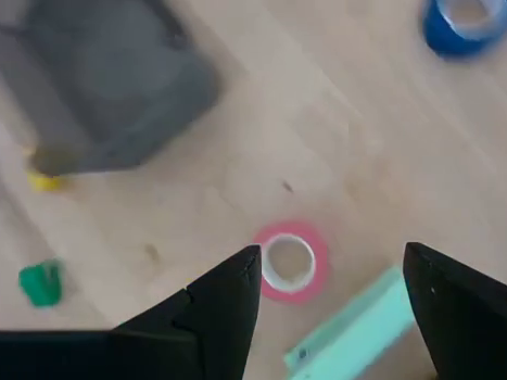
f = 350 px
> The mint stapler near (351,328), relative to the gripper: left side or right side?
Right, I think.
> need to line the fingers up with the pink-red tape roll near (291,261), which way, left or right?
That's left.
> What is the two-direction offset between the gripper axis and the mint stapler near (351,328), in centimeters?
Aligning the claw with the mint stapler near (351,328) in the tool frame takes 2.7 cm to the right and 11.7 cm down.
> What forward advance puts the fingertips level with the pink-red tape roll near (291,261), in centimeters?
Something like 15.7 cm.
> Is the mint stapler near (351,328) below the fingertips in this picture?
Yes.
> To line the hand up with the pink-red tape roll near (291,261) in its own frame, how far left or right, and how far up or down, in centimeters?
You'd move 1.6 cm to the left and 9.4 cm down.
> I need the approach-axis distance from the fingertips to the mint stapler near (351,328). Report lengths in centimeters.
Close to 10.4 cm.
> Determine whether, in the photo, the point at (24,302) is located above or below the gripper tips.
In the photo, the point at (24,302) is below the gripper tips.
